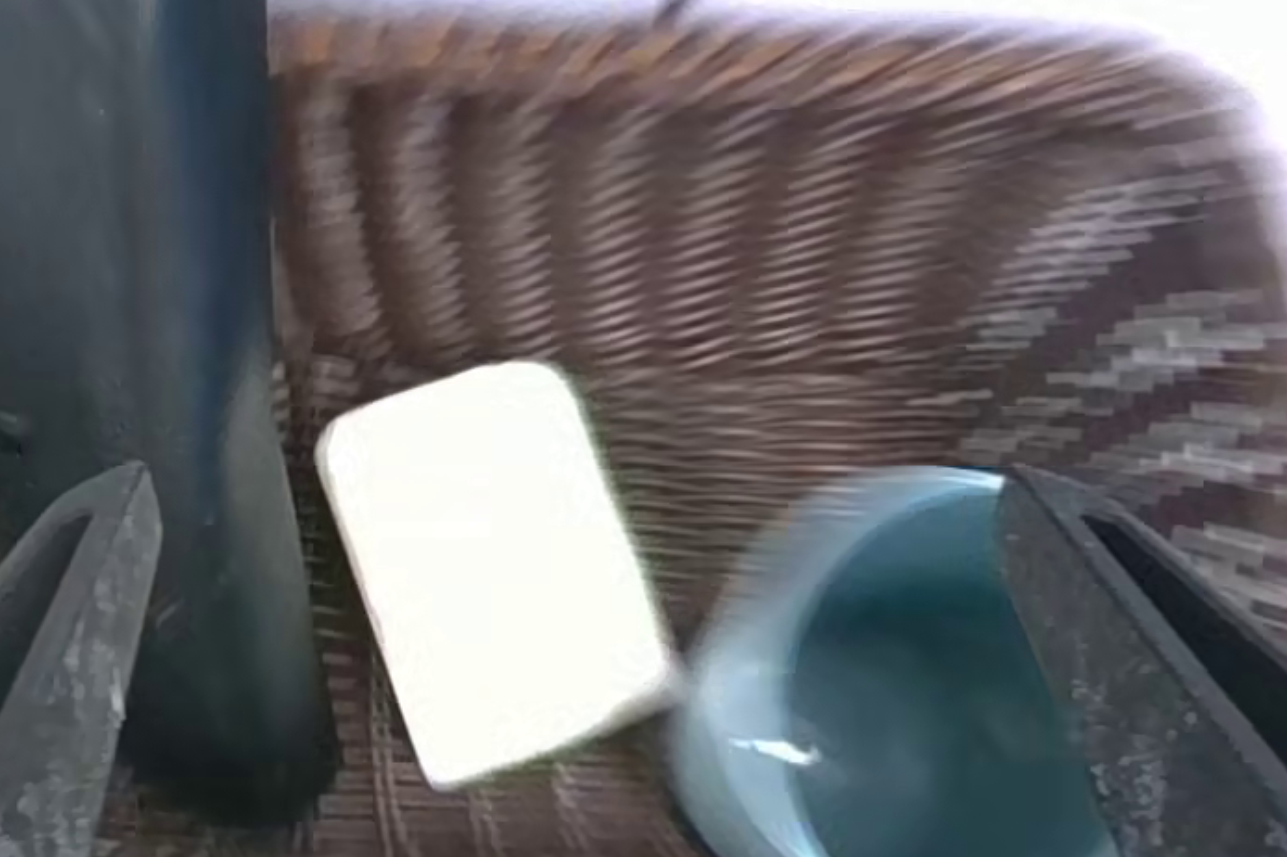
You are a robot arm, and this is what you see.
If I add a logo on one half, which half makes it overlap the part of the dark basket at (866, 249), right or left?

Right.

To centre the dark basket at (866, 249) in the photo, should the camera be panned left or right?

Right.

